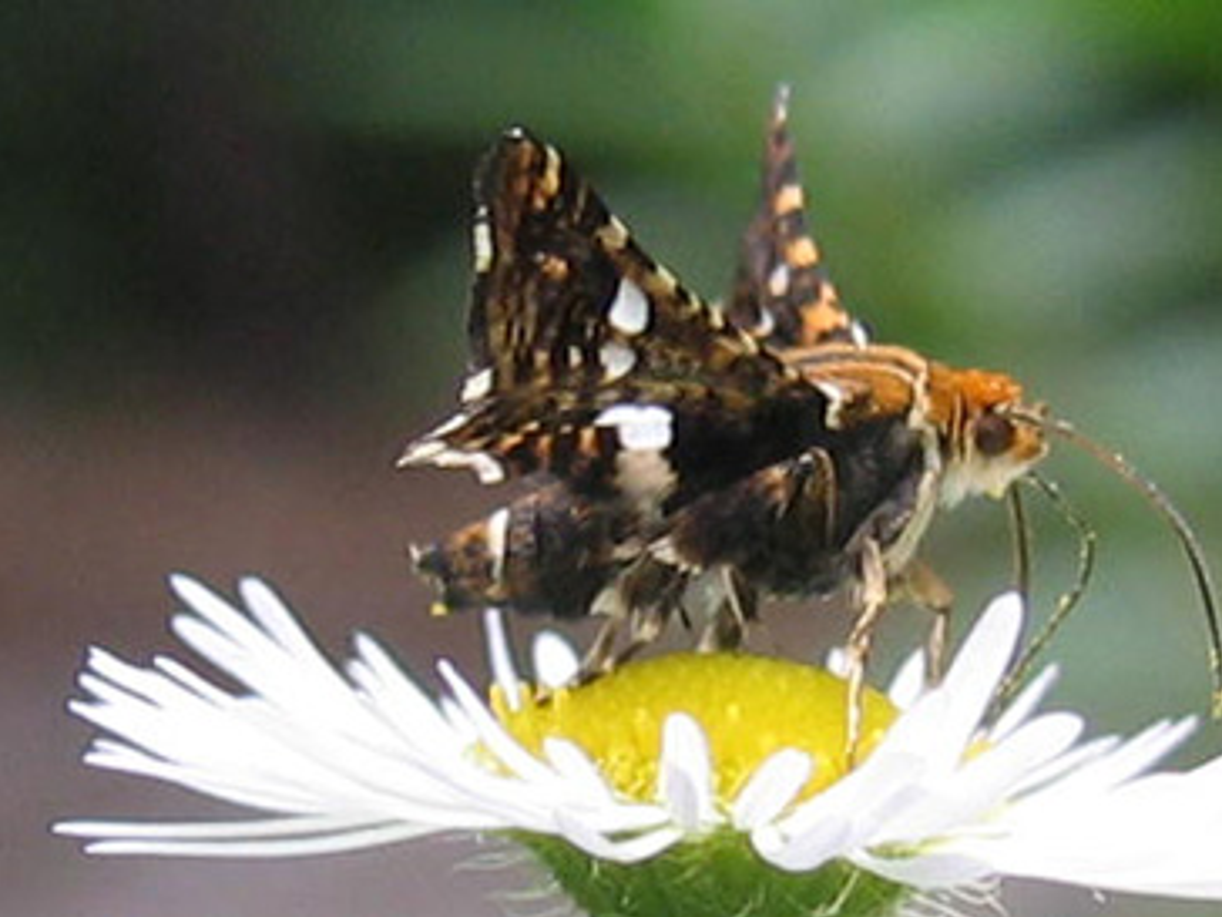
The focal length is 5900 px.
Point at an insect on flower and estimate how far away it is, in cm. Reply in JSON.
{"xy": [716, 434], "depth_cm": 7.8}
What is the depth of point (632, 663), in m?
0.078
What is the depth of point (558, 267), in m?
0.077
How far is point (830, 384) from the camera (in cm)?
7.8
